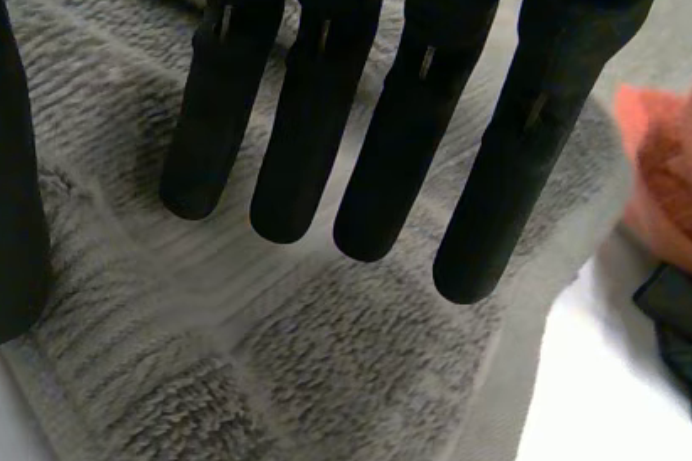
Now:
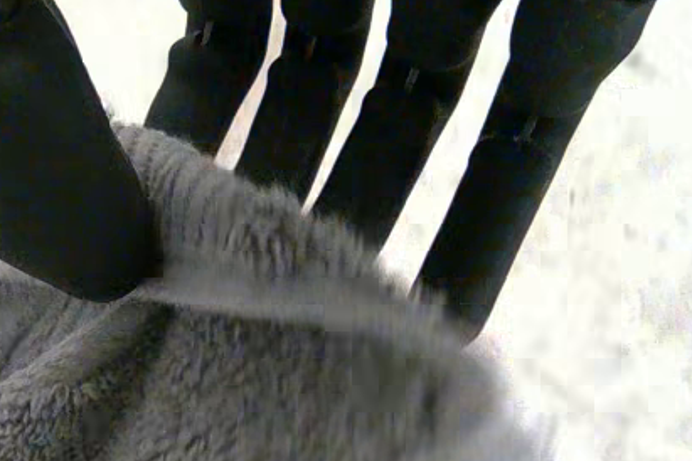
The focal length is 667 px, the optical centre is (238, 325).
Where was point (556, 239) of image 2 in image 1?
out of view
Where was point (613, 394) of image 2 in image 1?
out of view
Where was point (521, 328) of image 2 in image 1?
out of view
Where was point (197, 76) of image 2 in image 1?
moved
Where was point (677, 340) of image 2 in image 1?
out of view
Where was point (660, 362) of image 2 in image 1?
out of view
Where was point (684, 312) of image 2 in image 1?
out of view
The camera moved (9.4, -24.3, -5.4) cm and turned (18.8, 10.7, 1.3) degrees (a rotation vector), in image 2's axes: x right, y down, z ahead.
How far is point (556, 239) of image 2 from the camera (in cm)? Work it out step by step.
Match in image 1: out of view, so can't triangulate
Estimated depth ≈ 60.6 cm
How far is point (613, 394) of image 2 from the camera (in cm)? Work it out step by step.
Match in image 1: out of view, so can't triangulate
Estimated depth ≈ 60.4 cm
